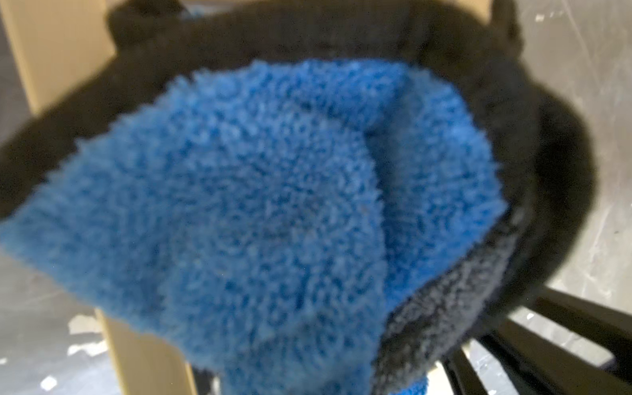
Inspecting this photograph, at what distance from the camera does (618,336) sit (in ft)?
0.30

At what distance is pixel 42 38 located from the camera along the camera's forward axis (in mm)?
74

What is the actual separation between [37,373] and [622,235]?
37.1 cm

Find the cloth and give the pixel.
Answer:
(254, 209)

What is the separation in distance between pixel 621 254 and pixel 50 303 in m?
0.37

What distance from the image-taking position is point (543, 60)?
0.15 metres

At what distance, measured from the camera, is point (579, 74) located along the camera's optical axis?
16.6 centimetres

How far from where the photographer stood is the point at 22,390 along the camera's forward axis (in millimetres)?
86

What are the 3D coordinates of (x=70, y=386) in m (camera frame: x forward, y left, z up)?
(0.091, 0.085, -0.062)

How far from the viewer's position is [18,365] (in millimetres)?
84

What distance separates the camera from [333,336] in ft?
0.19

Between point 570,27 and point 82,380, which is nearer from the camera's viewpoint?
point 82,380

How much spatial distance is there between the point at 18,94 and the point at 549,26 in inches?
9.05

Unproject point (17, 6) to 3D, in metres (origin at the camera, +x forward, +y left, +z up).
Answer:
(0.066, 0.078, 0.046)

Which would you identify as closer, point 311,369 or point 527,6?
point 311,369

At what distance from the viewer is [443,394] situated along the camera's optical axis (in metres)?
0.17

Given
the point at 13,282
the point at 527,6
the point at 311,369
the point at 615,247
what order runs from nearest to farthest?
the point at 311,369 < the point at 13,282 < the point at 527,6 < the point at 615,247
